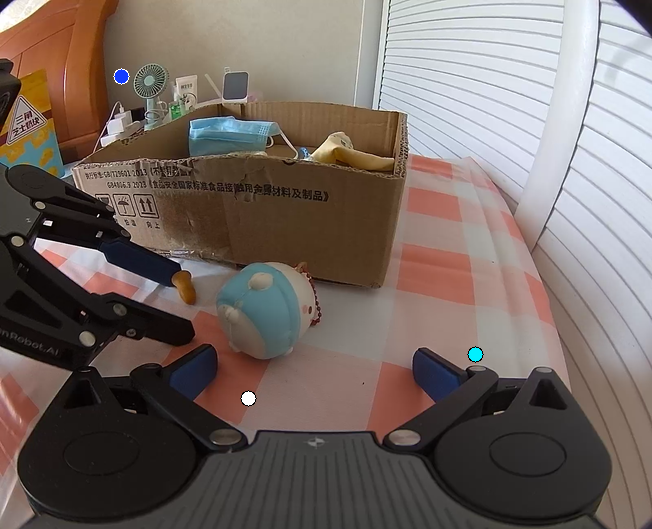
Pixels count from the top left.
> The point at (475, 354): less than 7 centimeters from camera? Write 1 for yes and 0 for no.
0
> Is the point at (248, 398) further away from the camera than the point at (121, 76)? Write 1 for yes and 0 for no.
0
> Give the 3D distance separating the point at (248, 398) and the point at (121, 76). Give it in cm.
Approximately 109.7 centimeters.
